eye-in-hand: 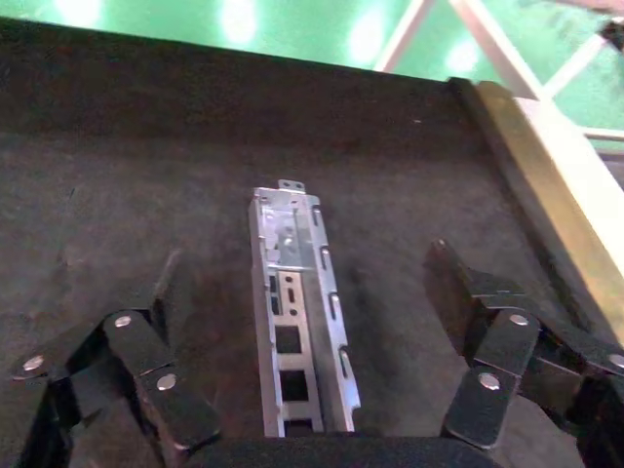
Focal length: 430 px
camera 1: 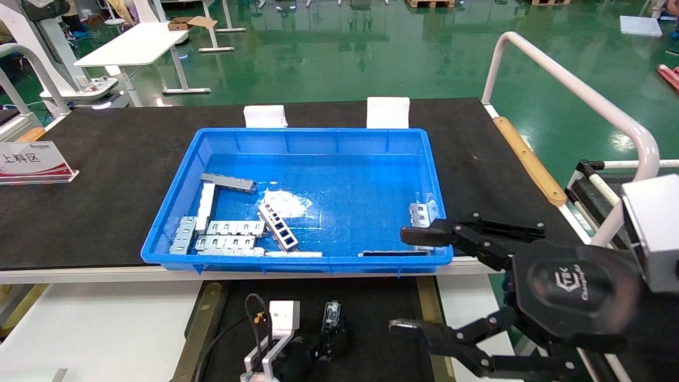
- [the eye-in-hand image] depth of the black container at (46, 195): 203 millimetres
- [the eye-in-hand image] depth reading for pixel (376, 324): 245 millimetres
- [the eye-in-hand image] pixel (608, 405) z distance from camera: 96 millimetres
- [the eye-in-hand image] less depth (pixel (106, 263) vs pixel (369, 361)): pixel (106, 263)
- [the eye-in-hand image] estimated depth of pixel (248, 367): 205 millimetres
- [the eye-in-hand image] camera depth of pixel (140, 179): 226 millimetres
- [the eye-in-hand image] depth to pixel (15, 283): 180 millimetres
